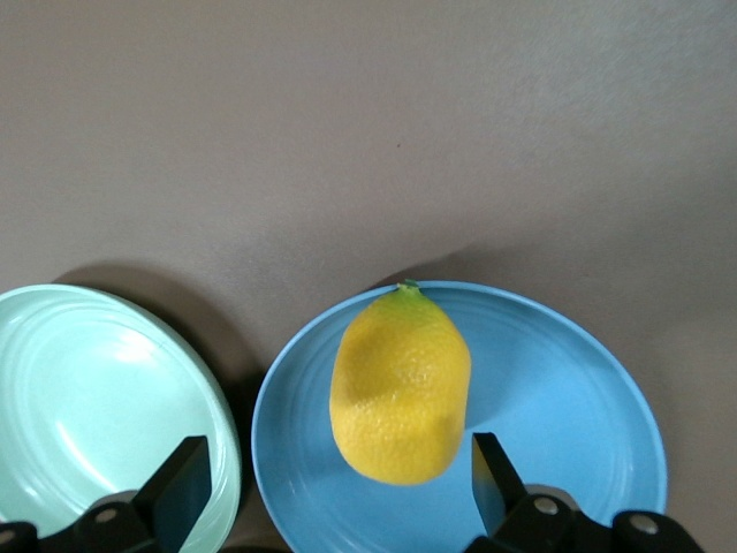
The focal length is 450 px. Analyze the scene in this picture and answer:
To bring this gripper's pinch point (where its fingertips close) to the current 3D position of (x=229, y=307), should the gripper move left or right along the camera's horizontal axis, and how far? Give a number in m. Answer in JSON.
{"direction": "left", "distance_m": 0.067}

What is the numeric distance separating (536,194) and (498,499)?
132 mm

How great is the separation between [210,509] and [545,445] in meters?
0.195

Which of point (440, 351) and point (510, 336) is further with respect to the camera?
point (510, 336)

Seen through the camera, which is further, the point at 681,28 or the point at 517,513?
the point at 681,28

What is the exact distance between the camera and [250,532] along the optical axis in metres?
0.281

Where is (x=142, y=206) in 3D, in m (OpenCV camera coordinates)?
(-0.126, -0.039, 0.243)

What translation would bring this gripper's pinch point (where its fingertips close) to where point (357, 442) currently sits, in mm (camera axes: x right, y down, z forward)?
(5, 6, 15)

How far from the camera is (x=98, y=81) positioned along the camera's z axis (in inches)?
9.11

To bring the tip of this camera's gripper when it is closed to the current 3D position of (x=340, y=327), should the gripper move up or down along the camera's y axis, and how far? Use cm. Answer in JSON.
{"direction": "up", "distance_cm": 3.6}

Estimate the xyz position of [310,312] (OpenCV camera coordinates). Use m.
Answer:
(-0.032, 0.018, 0.235)

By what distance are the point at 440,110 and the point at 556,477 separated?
0.184 m

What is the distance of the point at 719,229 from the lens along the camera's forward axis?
18.7 centimetres

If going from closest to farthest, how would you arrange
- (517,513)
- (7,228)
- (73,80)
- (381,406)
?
1. (517,513)
2. (381,406)
3. (73,80)
4. (7,228)

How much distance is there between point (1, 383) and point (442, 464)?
0.287 meters

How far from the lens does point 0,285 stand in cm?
27.9

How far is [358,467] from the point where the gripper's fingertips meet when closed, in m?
0.028

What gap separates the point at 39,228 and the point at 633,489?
1.133 ft

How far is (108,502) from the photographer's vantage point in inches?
4.20

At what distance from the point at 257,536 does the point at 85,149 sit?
0.829 ft

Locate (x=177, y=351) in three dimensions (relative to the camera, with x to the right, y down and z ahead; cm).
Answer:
(-10.4, 4.0, 23.9)

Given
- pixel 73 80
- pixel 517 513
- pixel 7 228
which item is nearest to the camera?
pixel 517 513

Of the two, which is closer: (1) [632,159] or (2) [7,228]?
(1) [632,159]

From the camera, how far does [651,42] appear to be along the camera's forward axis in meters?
0.176

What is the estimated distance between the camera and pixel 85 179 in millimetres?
247

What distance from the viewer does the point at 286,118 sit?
8.45 inches

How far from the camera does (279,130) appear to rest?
21.7cm
